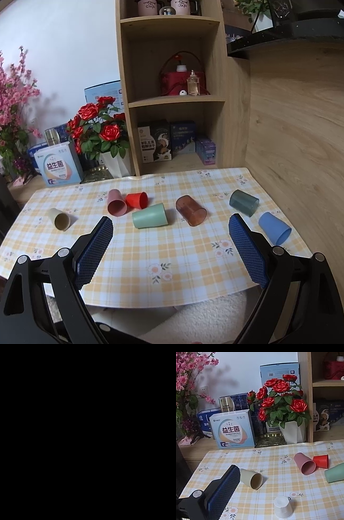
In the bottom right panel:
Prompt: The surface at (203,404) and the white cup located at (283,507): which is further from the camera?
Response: surface at (203,404)

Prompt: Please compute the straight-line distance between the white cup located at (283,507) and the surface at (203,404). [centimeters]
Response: 108.7

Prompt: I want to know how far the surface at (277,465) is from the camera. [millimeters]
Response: 651

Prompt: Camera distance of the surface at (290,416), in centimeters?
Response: 64.4

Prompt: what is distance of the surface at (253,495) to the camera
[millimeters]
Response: 513

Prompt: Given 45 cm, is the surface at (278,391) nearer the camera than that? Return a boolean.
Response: False

